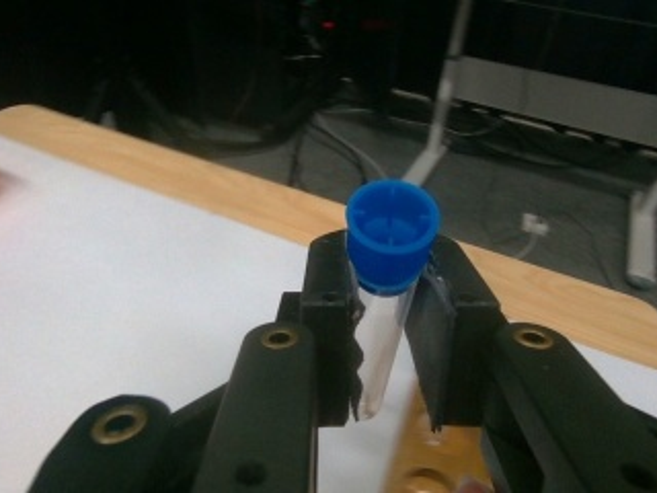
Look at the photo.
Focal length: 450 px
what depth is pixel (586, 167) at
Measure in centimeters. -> The depth is 173.9 cm.
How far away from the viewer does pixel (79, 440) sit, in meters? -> 0.051 m.
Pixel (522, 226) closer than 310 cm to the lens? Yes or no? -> Yes
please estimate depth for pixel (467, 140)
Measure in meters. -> Somewhere near 1.850 m.
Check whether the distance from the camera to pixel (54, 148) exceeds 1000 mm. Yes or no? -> No
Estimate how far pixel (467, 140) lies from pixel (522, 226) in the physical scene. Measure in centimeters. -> Close to 55.3 cm.
